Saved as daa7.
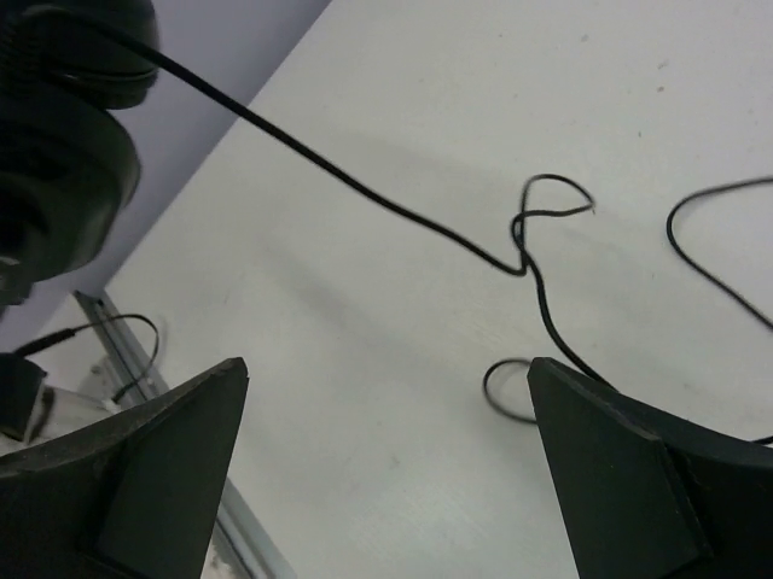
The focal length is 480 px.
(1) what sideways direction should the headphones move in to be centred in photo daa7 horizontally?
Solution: right
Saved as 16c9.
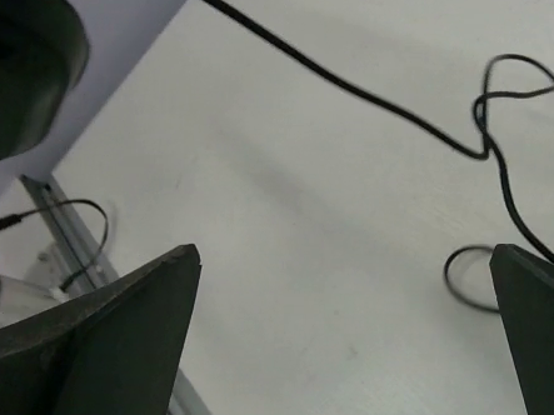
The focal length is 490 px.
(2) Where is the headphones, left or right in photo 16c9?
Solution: left
